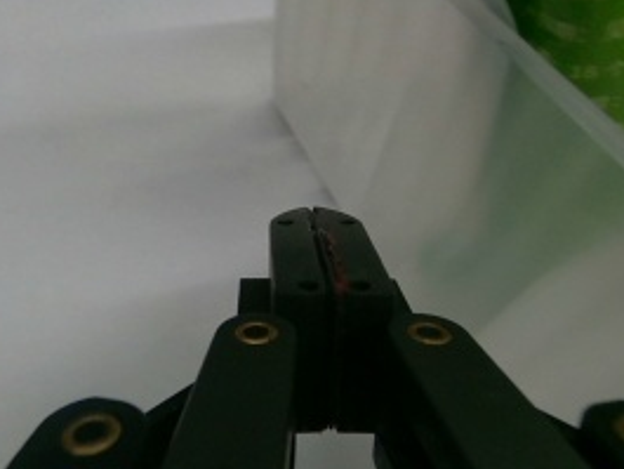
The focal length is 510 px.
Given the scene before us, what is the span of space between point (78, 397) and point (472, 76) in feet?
0.40

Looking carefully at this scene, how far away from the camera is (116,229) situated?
16.0 cm

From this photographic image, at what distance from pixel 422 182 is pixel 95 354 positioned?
98mm

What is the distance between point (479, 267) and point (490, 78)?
0.04m

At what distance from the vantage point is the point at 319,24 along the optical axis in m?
0.15

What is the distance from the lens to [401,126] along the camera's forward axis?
12.9 cm

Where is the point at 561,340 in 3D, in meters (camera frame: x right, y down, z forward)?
(0.046, 0.020, 0.099)

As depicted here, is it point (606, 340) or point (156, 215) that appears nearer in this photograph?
point (606, 340)

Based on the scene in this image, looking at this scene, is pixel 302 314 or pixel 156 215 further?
pixel 156 215

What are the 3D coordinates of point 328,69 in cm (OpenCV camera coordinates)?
(0.5, -5.0, 15.4)

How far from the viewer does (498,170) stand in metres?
0.10

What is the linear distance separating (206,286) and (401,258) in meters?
0.06

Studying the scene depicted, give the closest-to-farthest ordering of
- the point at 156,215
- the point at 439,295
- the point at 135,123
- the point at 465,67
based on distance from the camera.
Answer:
the point at 465,67 < the point at 439,295 < the point at 156,215 < the point at 135,123

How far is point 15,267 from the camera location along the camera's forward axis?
146 millimetres

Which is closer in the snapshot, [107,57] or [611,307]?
[611,307]

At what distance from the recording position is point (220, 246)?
16.4cm

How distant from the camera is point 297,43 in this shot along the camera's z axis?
168mm

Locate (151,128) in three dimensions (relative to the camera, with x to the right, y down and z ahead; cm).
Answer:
(-6.1, -4.0, 18.9)

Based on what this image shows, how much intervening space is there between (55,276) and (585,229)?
0.444 ft

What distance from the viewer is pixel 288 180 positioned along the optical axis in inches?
7.32

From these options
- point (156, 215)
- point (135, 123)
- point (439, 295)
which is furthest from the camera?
point (135, 123)

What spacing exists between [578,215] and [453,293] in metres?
0.04

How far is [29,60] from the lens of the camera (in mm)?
200
